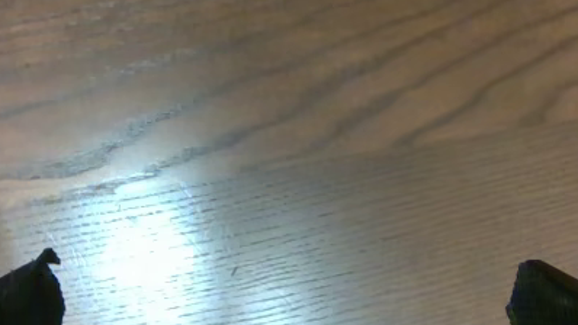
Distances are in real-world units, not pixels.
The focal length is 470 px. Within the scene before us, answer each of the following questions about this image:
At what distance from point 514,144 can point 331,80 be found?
0.103 meters

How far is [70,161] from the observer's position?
233mm

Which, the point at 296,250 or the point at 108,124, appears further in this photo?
the point at 296,250

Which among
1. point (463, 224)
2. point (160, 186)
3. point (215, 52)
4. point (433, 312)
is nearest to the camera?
point (215, 52)

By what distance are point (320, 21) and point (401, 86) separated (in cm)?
5.2

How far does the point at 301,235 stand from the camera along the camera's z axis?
25.7cm

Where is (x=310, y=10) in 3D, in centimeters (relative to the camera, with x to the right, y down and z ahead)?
(1.0, -7.0, 21.4)

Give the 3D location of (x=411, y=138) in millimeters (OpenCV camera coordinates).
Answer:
(62, -12, 241)

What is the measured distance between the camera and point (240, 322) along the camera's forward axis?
27.6cm

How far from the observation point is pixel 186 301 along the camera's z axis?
268 millimetres

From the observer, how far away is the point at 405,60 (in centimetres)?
22.5

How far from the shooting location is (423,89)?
23.1cm

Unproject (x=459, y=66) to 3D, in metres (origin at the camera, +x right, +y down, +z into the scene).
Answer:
(0.083, -0.047, 0.228)

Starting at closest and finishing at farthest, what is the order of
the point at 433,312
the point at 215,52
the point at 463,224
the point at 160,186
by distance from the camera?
1. the point at 215,52
2. the point at 160,186
3. the point at 463,224
4. the point at 433,312

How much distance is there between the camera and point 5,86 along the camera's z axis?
217mm

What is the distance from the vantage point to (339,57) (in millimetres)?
223

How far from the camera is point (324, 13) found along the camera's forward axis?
21.5 centimetres

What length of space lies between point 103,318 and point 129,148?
104 mm

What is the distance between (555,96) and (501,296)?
12.0 centimetres

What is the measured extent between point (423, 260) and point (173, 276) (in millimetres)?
138

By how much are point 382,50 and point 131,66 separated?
0.391 feet

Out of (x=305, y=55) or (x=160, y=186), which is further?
(x=160, y=186)

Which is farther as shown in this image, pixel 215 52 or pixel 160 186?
pixel 160 186
